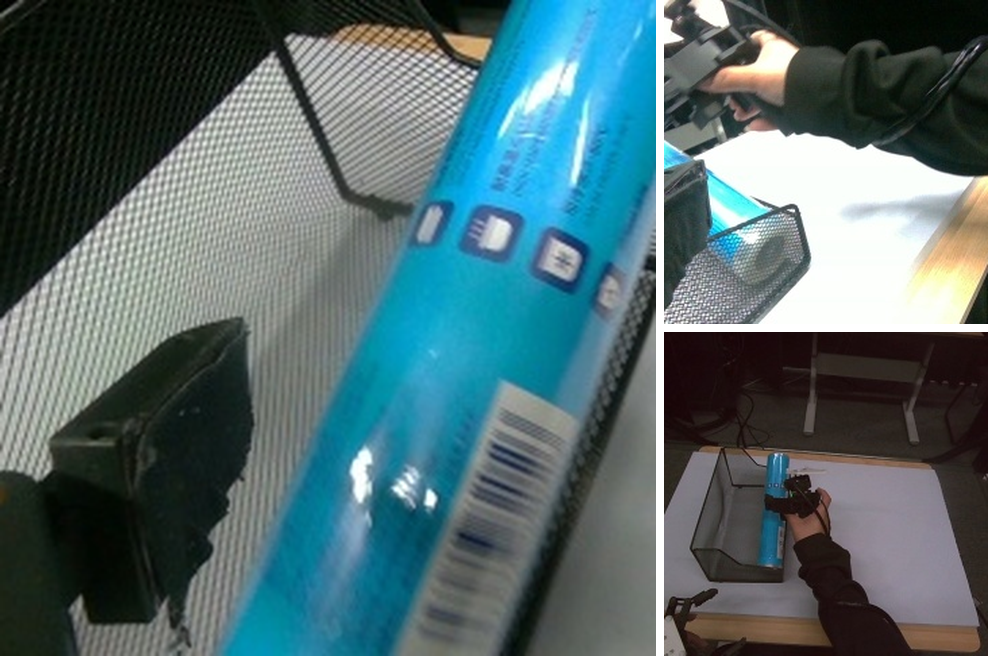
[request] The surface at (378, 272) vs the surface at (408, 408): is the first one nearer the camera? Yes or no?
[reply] No.
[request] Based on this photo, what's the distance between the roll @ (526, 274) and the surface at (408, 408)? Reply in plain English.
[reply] About 3.8 centimetres apart.
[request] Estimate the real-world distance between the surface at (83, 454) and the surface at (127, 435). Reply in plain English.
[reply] 0.5 centimetres
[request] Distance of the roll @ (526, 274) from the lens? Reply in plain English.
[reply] The depth is 12.2 centimetres.
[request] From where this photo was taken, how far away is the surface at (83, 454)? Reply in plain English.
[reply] I'd say 6.6 centimetres.
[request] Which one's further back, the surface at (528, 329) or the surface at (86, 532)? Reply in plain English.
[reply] The more distant is the surface at (528, 329).
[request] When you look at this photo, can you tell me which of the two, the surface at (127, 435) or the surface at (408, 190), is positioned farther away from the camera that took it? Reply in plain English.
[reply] The surface at (408, 190), by depth.
